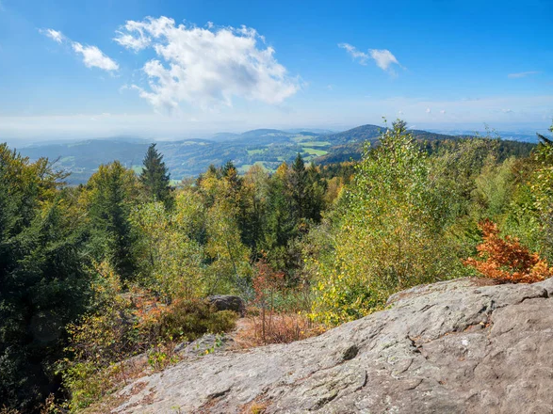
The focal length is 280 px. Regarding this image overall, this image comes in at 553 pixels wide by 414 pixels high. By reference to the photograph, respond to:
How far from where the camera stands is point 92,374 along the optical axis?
10441mm

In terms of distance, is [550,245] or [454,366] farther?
[550,245]

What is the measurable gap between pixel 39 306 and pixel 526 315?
18239 millimetres

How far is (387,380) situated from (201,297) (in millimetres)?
16390

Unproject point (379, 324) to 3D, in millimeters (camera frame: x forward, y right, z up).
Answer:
(6307, 2295, -2620)

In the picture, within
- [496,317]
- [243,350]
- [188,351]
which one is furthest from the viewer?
[188,351]

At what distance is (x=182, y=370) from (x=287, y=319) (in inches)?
291

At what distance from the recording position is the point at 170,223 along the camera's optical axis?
1277 inches

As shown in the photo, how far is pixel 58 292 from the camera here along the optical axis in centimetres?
1409

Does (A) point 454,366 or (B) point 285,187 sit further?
(B) point 285,187

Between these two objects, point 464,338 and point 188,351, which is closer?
point 464,338

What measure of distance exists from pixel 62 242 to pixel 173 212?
57.4ft

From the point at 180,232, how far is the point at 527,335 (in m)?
25.2

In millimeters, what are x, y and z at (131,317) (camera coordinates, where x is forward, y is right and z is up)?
(14633, -7473, -5711)

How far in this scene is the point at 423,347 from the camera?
4771mm

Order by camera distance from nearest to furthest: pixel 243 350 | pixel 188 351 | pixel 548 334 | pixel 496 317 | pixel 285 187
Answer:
pixel 548 334, pixel 496 317, pixel 243 350, pixel 188 351, pixel 285 187

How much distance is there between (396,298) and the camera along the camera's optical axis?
8.38 m

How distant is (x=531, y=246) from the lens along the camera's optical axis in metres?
13.0

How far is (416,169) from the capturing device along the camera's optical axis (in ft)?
33.7

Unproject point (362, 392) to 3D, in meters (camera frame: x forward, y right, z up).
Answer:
(4.14, 1.26, -2.73)

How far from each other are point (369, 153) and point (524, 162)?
31751mm

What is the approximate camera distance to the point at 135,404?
674cm

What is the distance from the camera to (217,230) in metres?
35.2
